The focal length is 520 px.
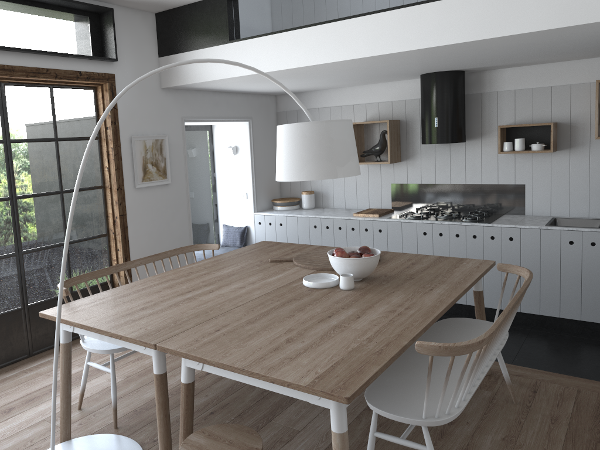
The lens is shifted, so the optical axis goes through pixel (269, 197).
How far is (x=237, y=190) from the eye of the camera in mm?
6288

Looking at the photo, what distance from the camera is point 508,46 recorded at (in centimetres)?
357

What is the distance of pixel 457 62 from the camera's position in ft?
14.1

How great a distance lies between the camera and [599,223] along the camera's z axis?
4.51 metres

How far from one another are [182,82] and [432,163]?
8.80 ft

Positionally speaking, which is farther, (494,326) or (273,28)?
(273,28)

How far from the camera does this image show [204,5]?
450cm

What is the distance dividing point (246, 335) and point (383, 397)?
66 centimetres

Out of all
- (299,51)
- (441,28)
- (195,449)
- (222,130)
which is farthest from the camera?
(222,130)

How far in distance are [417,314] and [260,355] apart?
0.83 m

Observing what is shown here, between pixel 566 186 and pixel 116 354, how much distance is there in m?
4.17

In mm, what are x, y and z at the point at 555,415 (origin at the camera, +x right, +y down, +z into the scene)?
(1583, 1210, 2868)

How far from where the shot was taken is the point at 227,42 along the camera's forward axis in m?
4.41

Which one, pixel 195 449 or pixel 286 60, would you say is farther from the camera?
pixel 286 60

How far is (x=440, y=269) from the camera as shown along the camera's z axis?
319 centimetres

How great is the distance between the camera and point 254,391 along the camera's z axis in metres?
3.34

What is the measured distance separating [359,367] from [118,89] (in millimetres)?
3491

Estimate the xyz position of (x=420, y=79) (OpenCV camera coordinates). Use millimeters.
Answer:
(1469, -1145, 5055)

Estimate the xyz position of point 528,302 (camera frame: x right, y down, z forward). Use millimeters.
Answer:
(2247, 909, 4493)

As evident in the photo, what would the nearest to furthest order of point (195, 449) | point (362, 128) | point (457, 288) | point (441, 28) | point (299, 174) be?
point (195, 449)
point (299, 174)
point (457, 288)
point (441, 28)
point (362, 128)

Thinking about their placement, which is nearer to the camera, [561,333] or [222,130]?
[561,333]

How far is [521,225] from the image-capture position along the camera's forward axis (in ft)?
14.6

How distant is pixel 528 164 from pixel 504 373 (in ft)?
8.31
